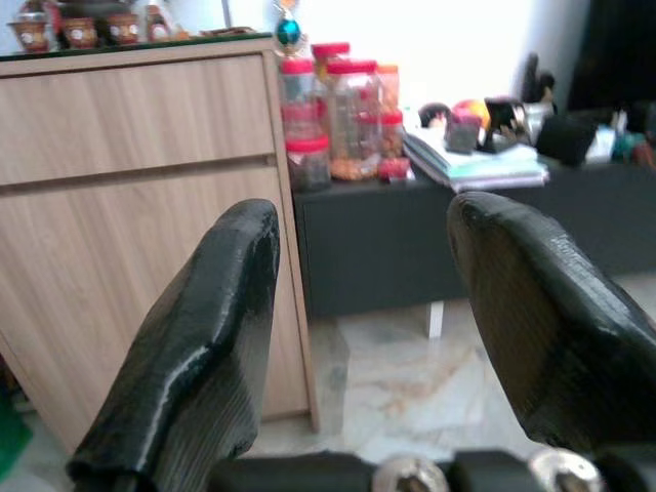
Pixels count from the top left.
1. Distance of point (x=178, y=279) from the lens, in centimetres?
approx. 6.5 centimetres
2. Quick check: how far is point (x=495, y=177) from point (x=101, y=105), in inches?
approx. 29.5 inches
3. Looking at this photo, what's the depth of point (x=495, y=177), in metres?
approx. 0.902 metres
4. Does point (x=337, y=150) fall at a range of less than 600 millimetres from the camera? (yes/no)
no
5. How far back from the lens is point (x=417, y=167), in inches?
approx. 40.4 inches
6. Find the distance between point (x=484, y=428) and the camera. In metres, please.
approx. 1.015 metres
